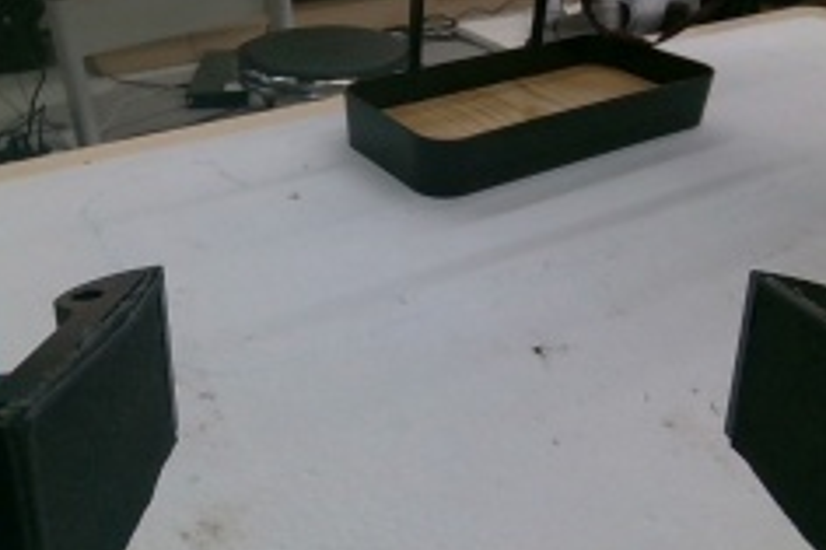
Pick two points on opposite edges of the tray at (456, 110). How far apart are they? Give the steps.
Real span ≈ 20.4 cm
Edges: (356, 149), (712, 75)
Apparent span = √((712 - 356)² + (149 - 75)²) = 364 px
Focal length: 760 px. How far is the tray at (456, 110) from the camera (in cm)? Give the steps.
Depth = focal length × real span / apparent span = 760 × 20.4 / 364 = 42.6 cm
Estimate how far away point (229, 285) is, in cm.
31.1
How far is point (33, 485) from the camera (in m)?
0.066
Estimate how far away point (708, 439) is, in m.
0.234
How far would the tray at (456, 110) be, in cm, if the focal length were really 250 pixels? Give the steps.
Depth = focal length × real span / apparent span = 250 × 20.4 / 364 = 14.0 cm
